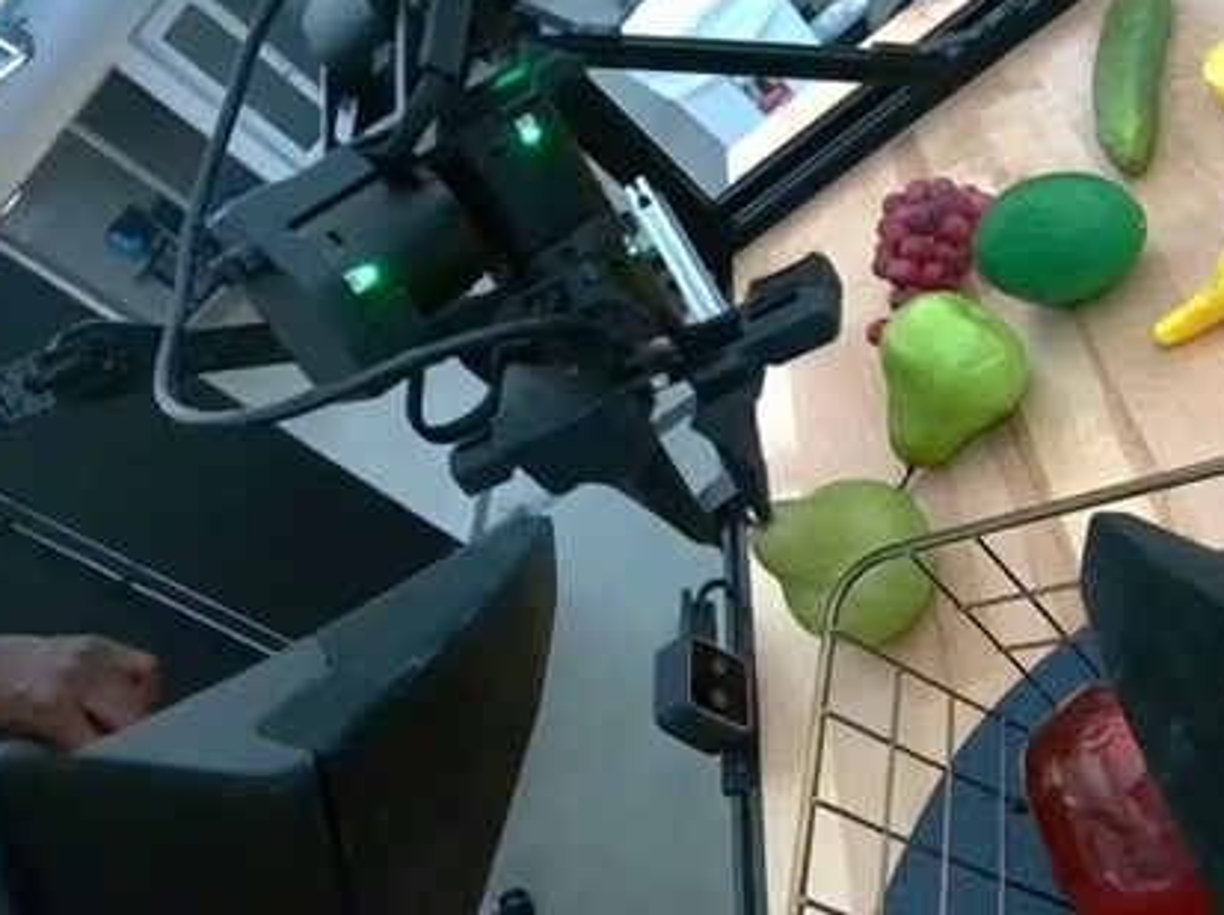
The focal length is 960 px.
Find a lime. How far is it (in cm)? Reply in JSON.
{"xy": [1059, 238], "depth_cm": 47.4}
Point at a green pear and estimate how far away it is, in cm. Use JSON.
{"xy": [952, 362], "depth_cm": 47.0}
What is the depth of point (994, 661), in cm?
42.3
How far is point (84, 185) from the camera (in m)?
4.77
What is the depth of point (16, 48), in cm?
442.3
